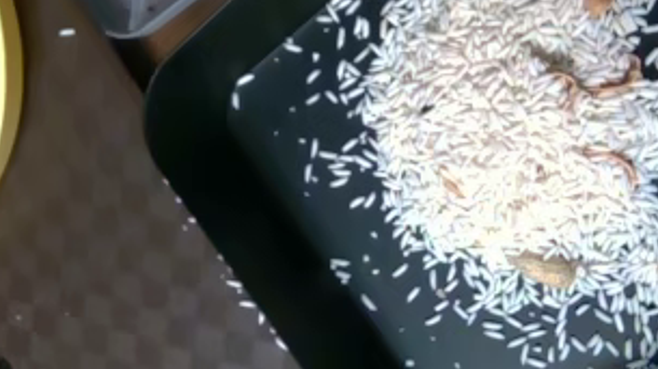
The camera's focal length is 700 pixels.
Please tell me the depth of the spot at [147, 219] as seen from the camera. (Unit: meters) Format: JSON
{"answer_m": 0.272}
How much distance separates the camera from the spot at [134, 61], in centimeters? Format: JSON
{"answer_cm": 26.4}
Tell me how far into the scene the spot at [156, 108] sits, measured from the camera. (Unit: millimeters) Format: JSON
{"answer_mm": 217}
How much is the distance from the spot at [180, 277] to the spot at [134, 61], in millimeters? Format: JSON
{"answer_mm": 83}
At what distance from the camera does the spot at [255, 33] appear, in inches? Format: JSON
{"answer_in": 9.0}
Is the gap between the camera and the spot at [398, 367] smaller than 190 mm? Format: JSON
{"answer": false}
